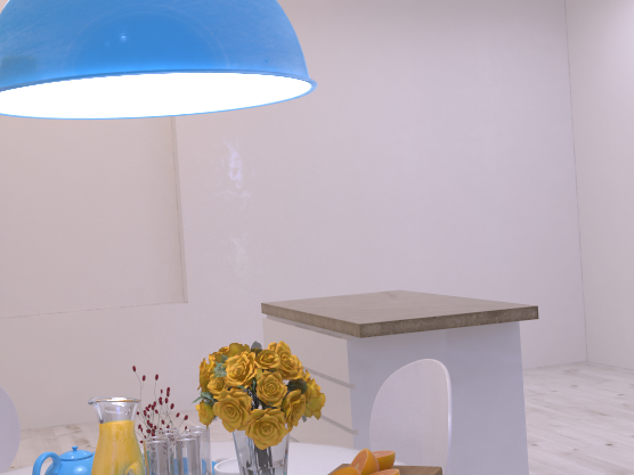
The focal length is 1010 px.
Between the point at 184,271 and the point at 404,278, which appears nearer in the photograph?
the point at 184,271

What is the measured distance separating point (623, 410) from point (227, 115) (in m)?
3.05

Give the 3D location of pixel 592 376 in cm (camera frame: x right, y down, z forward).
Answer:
(185, 94, 687)

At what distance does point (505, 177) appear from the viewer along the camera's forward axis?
7.31 meters

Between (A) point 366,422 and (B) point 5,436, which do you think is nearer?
(B) point 5,436

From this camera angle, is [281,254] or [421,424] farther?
[281,254]

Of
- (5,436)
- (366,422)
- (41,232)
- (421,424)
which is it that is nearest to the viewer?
(421,424)

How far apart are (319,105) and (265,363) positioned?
17.0ft

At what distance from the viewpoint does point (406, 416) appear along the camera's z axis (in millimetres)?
2470

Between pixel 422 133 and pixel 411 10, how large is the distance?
0.86 m

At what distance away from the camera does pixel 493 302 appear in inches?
146

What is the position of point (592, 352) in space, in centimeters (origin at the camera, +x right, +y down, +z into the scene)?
(201, 84, 746)

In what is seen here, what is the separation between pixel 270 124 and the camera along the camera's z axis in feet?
22.1

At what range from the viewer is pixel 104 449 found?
180cm

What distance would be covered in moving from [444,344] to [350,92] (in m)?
3.69

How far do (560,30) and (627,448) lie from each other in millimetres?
3642

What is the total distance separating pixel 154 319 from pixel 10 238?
1039 mm

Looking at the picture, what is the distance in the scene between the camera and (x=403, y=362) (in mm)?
3449

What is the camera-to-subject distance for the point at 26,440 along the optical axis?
19.4 ft

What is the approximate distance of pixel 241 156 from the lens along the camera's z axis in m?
6.67

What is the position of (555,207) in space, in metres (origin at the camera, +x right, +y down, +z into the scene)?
(1.74, -0.22, 7.44)

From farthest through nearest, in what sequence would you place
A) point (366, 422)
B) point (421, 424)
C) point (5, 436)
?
point (366, 422), point (5, 436), point (421, 424)

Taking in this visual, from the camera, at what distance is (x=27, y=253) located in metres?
6.36
